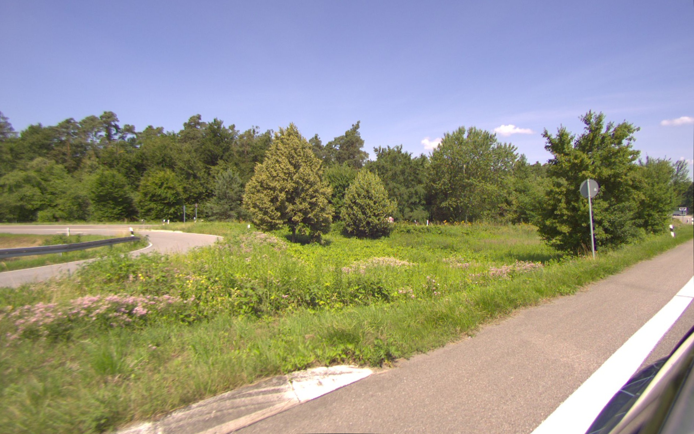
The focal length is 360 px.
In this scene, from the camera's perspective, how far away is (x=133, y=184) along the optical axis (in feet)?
210

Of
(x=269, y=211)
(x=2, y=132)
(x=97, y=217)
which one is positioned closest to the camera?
(x=269, y=211)

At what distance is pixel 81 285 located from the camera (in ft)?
19.9

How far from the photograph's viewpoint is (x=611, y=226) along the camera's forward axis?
1631 centimetres

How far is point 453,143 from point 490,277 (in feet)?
145

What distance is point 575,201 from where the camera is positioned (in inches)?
643

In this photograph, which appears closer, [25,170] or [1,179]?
[1,179]

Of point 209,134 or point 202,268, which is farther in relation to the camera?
point 209,134

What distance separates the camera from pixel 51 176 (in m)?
62.8

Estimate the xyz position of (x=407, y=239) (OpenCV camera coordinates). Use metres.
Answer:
(5.67, 2.21, 30.98)

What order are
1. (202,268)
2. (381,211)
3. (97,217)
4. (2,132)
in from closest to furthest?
(202,268) → (381,211) → (97,217) → (2,132)

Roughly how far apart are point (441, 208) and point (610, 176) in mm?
47334

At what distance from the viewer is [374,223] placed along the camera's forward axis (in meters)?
34.6

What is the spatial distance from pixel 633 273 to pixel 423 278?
681 centimetres

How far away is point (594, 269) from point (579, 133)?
37.7ft

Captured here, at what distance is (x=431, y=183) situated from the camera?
5969 centimetres

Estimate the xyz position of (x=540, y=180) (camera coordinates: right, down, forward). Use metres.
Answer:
(42.21, -6.61, 76.28)

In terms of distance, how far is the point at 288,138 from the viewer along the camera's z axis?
94.6ft

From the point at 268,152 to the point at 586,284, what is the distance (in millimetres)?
25186

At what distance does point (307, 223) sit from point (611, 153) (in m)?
20.5

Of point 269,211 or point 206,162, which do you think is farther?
point 206,162

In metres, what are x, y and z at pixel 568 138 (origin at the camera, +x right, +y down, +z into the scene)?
(10.73, -3.39, 17.08)

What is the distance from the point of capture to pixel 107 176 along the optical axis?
55.3m
